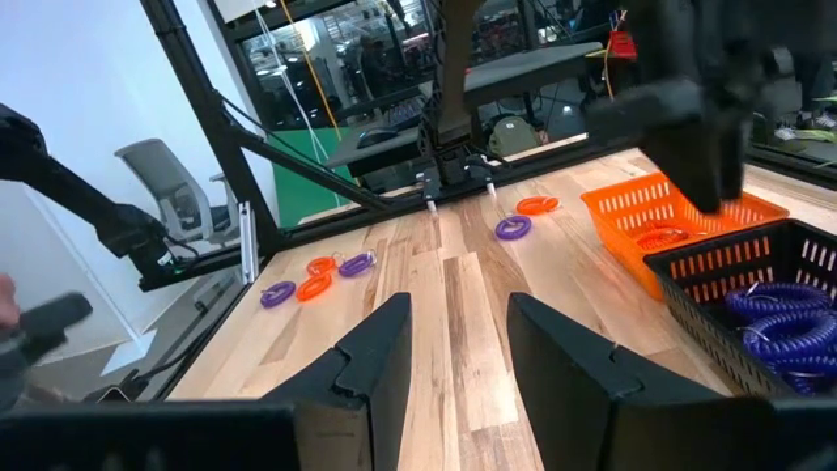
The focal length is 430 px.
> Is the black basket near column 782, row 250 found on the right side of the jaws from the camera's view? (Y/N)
Y
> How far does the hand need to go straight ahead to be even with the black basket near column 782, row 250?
19.2 centimeters
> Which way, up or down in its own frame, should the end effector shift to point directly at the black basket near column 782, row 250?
down
